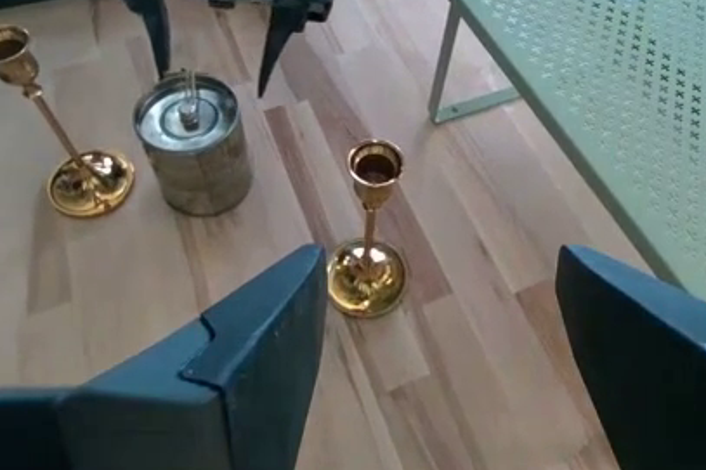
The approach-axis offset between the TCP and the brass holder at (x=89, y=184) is 0.322 meters.
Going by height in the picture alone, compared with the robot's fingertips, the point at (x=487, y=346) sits lower.
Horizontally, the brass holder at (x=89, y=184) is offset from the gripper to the left.
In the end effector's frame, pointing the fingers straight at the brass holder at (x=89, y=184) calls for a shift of 0.264 meters to the left and 0.117 meters down.
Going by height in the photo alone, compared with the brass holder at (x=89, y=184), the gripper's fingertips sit lower.
